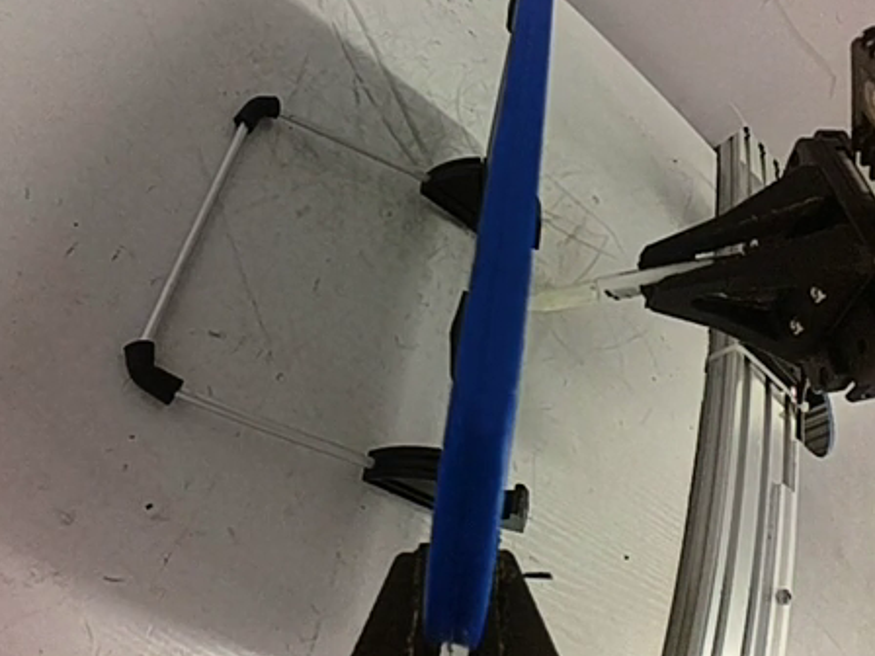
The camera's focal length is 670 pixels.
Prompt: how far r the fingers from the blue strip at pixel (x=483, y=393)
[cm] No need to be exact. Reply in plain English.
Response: The gap between the jaw tips and the blue strip at pixel (x=483, y=393) is about 5 centimetres.

